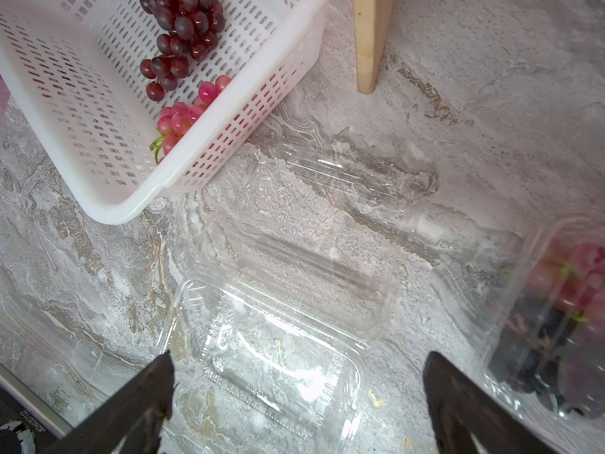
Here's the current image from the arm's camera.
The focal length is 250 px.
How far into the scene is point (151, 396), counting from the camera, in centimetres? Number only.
8.3
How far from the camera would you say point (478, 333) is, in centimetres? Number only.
22.0
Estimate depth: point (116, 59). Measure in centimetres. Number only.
32.0
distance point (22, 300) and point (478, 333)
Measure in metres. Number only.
0.548
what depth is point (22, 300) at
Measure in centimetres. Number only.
34.1
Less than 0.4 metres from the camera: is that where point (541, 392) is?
yes
